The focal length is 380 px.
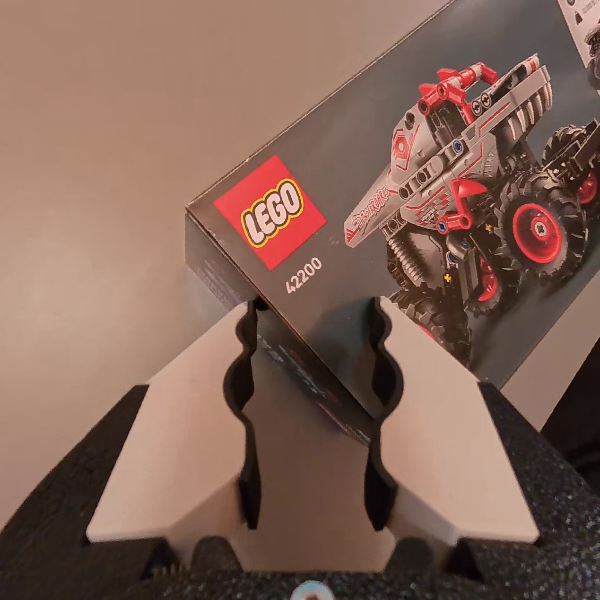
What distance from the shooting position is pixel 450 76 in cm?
16.8

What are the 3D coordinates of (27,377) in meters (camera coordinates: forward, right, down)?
(0.187, -0.133, 0.040)

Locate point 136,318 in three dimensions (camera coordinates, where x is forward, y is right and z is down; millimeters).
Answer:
(204, -86, 12)

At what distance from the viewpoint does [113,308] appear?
0.202 meters

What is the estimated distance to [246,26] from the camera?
241mm

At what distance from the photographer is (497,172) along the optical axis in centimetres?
17.2

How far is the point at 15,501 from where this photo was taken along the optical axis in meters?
0.178

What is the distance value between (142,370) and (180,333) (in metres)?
0.028

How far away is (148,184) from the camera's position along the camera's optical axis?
215mm

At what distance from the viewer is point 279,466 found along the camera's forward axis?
21.5 centimetres

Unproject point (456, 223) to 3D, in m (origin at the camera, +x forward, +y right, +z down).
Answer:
(0.163, 0.066, -0.030)

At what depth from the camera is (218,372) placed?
0.318ft

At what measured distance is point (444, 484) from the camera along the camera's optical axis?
0.065 m

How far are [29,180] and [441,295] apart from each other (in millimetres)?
201
